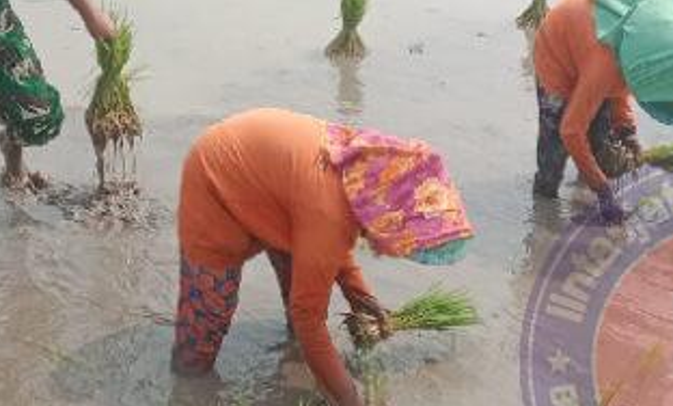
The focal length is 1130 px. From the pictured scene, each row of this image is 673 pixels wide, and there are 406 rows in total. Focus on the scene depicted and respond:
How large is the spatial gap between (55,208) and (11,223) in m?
0.20

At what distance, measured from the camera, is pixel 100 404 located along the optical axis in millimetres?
3134

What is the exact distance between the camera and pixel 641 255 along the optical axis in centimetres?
412

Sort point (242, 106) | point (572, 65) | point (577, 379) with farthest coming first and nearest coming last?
1. point (242, 106)
2. point (572, 65)
3. point (577, 379)

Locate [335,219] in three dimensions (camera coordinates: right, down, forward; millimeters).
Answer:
(-4, 36, 2581)

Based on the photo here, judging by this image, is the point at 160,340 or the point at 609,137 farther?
the point at 609,137

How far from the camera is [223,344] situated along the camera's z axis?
11.3 feet

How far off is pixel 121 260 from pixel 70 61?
2098mm

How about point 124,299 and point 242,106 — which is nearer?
point 124,299

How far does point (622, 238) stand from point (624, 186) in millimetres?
428

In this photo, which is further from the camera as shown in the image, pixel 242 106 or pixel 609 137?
pixel 242 106

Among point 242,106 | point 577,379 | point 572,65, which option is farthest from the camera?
point 242,106

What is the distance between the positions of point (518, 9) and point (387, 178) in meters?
4.81

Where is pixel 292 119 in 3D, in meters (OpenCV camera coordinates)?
(-0.11, -0.21, 2.80)

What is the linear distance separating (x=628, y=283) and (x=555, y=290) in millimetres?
249

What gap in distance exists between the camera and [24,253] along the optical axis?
154 inches

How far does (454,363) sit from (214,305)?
81 cm

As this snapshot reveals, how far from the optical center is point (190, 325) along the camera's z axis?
3.14 m

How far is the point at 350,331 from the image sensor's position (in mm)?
3428

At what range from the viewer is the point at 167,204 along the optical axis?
434 centimetres

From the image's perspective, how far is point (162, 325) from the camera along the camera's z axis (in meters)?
3.55

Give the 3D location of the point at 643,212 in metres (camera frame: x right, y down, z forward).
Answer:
(1.18, 0.04, 4.43)

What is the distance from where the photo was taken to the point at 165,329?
11.6ft
